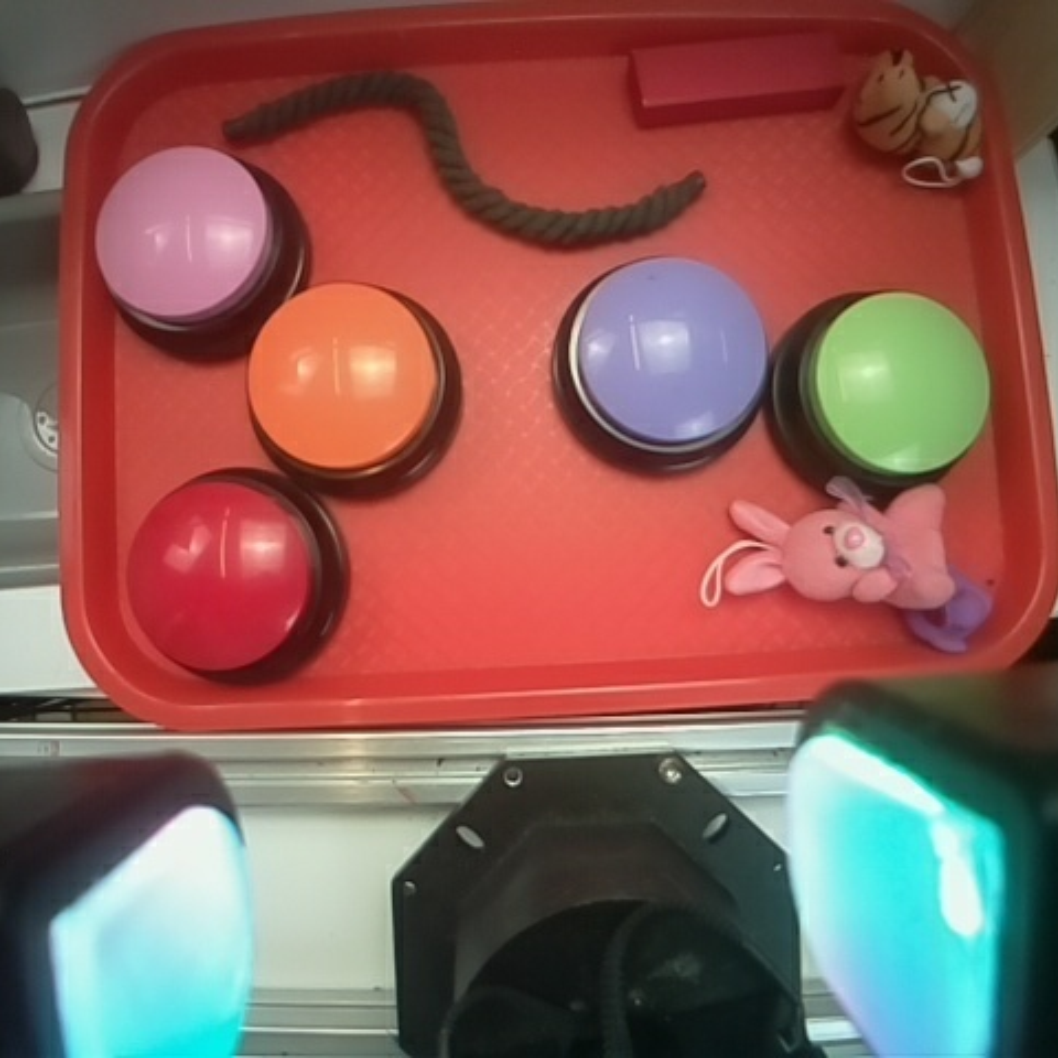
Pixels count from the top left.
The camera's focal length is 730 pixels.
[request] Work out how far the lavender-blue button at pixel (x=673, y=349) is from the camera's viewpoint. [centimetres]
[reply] Its depth is about 27.2 cm.
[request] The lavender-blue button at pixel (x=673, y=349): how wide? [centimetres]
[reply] I'd estimate 7.5 cm.
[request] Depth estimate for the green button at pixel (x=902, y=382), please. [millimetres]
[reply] 268 mm from the camera.
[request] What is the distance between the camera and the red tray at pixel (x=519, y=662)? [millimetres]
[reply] Estimated at 292 mm.
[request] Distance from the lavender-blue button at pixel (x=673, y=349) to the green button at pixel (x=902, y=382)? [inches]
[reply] My estimate is 3.4 in.
